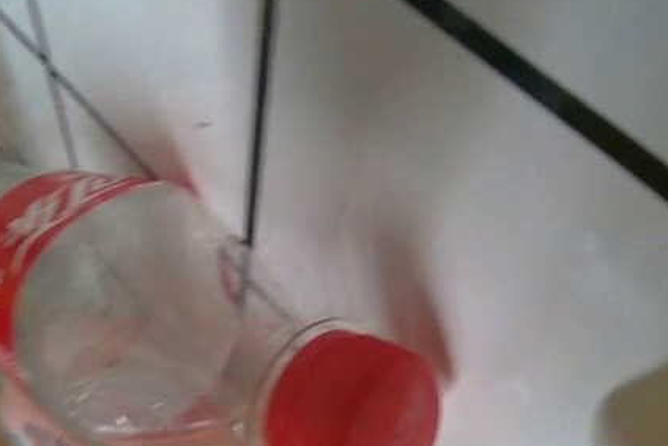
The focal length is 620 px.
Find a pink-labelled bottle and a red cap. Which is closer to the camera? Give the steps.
Pink-labelled bottle: at (114, 301), depth ≈ 13.5 cm
Red cap: at (353, 407), depth ≈ 9.7 cm
Comparison: 9.7 < 13.5
Closer to the camera: red cap
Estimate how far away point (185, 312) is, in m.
0.14
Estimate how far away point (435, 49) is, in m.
0.08
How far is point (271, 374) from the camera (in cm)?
10.7
